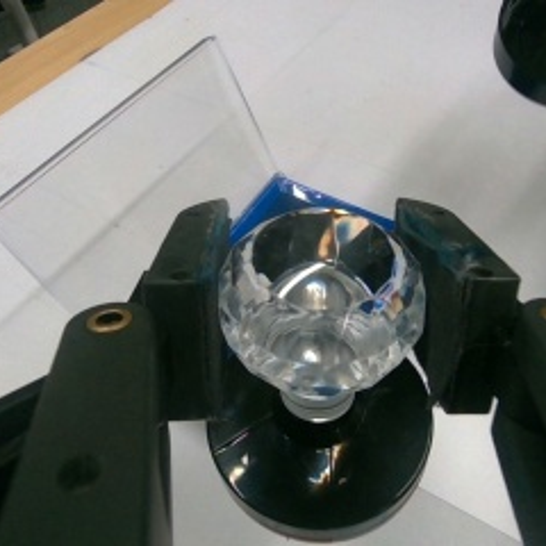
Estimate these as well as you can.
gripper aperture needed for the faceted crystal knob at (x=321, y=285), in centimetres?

3.6 centimetres.

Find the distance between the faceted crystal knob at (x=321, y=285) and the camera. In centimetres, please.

9.1 centimetres.

